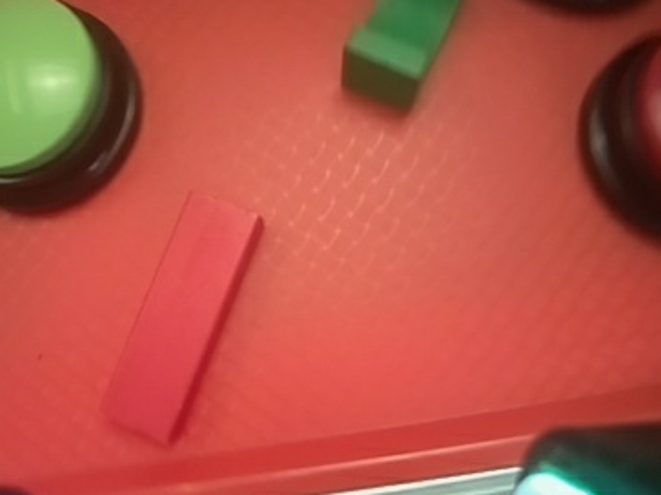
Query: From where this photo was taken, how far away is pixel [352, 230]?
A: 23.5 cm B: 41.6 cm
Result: A
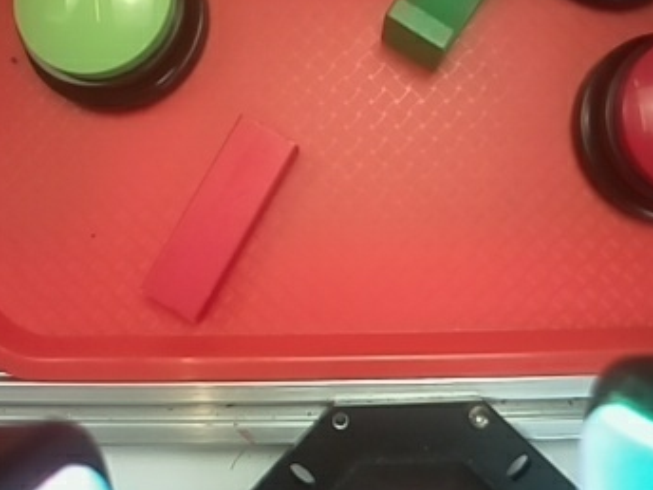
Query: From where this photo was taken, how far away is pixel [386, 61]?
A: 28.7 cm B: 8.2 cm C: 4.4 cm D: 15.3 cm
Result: A
